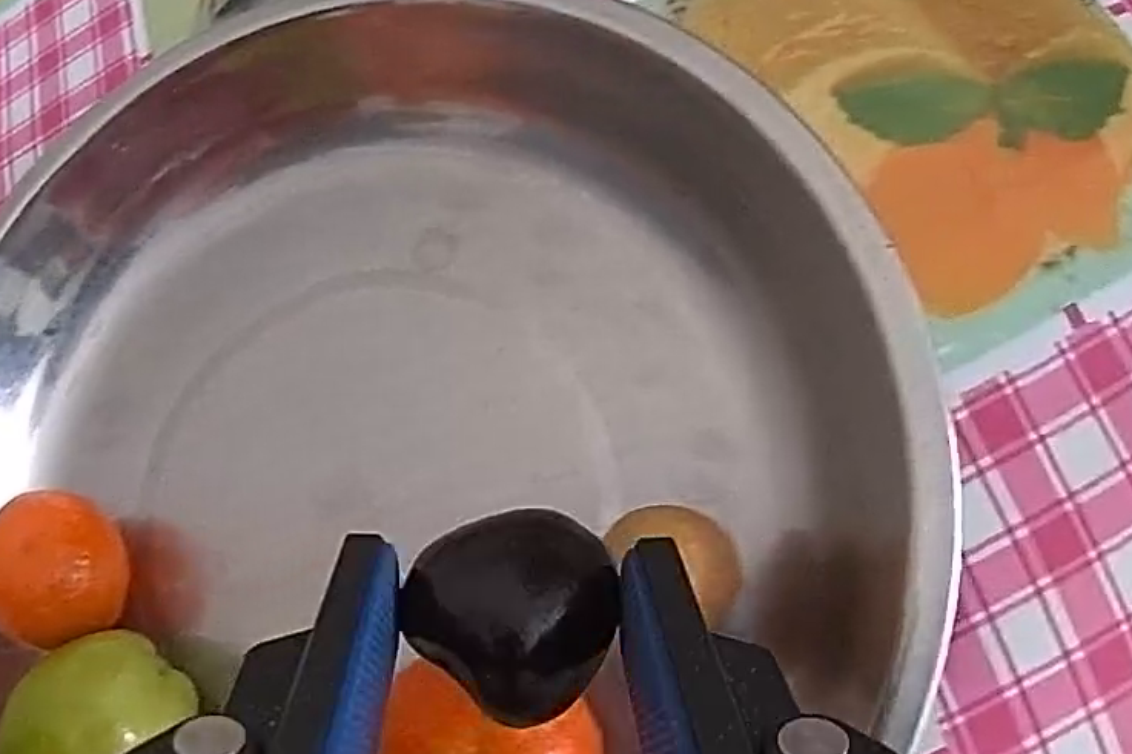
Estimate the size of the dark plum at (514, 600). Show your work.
Actual size ≈ 2.7 cm
Endpoints: (444, 536), (595, 675)
Size in the image = √((595 - 444)² + (675 - 536)²) = 205 px
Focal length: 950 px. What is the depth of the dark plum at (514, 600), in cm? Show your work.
Distance = focal length × actual size / size in the image = 950 × 2.7 / 205 = 12.5 cm
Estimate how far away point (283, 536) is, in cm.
19.9
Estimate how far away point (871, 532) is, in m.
0.14
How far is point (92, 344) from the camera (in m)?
0.23
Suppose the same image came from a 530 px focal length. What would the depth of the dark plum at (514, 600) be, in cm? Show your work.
Distance = focal length × actual size / size in the image = 530 × 2.7 / 205 = 7.0 cm
